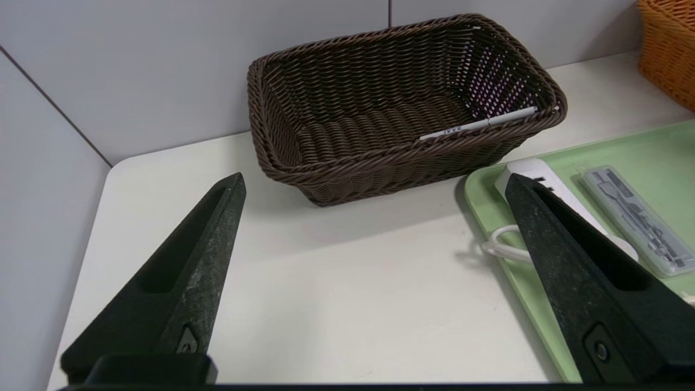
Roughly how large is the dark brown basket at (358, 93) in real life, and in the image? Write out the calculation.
Physical size ≈ 29.9 cm
Opposite edges: (253, 138), (549, 77)
Size in the image = √((549 − 253)² + (138 − 77)²) = 302 px
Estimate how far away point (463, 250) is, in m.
0.349
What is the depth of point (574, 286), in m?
0.083
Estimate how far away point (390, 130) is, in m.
0.450
